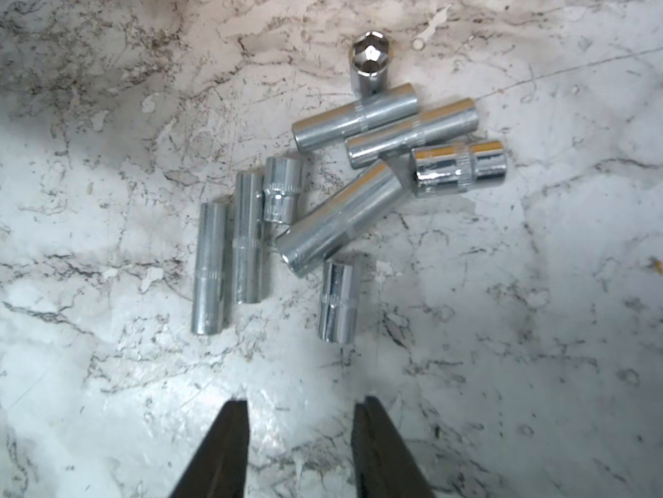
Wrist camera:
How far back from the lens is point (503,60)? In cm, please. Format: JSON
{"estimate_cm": 14.5}

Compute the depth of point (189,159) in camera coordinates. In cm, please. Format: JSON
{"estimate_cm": 15.6}

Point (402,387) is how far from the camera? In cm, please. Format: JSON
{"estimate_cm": 14.0}

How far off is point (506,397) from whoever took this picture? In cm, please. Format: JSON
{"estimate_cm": 13.7}

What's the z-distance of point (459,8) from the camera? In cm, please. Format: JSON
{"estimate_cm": 14.9}

